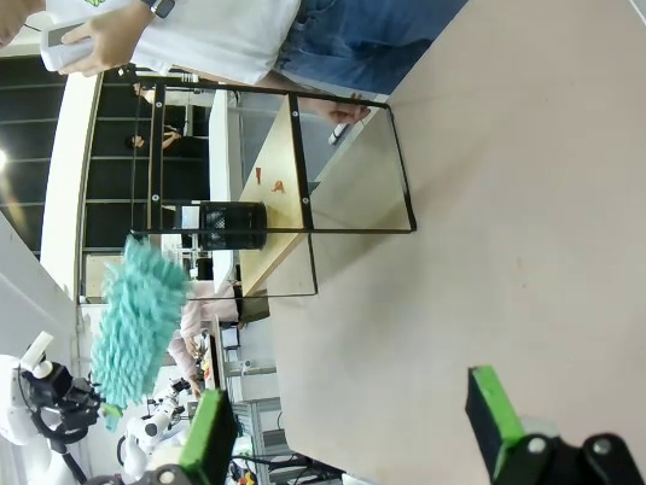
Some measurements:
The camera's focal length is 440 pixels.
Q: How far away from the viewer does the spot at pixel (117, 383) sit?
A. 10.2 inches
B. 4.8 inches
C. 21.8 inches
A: C
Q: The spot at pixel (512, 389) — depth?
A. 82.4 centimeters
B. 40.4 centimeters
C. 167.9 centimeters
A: B
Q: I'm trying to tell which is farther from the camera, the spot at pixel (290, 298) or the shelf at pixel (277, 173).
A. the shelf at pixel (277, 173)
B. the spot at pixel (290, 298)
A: B
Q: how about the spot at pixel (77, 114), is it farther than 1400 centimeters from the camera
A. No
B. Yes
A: A
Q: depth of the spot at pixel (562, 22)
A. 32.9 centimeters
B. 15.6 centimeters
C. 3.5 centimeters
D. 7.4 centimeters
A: A
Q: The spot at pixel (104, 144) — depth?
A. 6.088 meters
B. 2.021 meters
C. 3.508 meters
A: A
